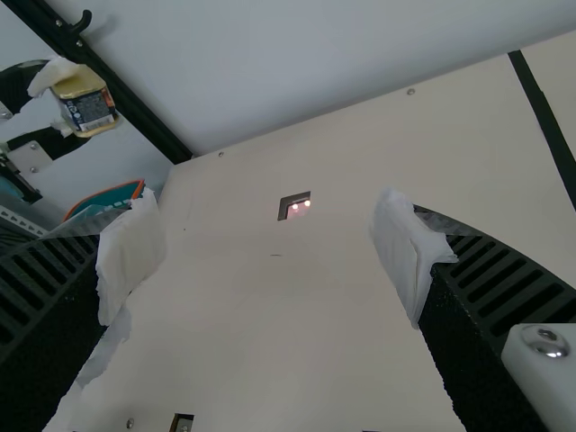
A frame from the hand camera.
The black post at (145, 118): more than 400 millimeters from the lens or not? (yes/no)
yes

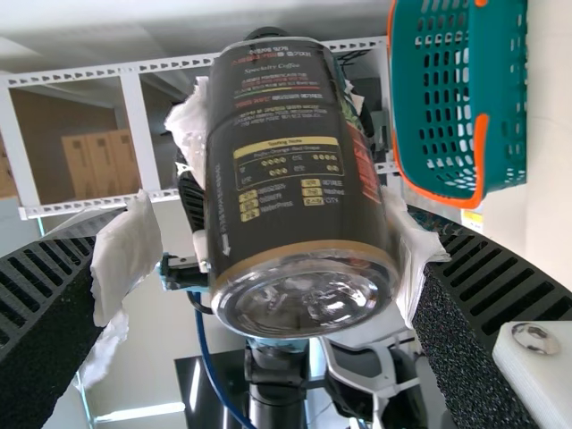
The spot at pixel (159, 16): more than 700 millimeters from the lens or not? (yes/no)
yes

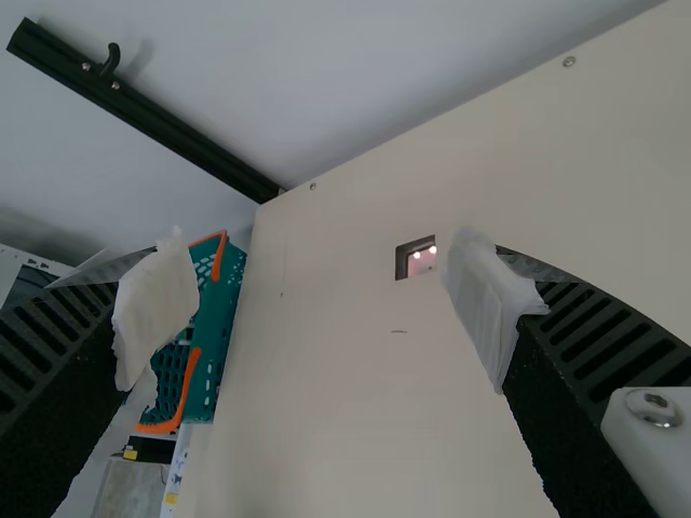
The scanner at (415, 257): more than 300 millimeters from the lens or not? (yes/no)
yes

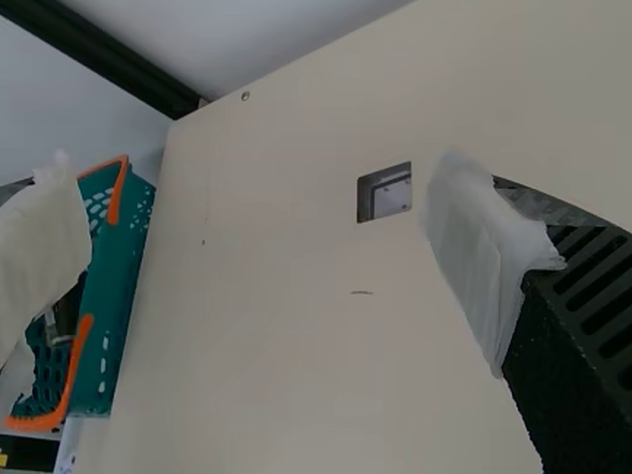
The basket at (122, 328): more than 1500 millimeters from the lens or not? (yes/no)
no

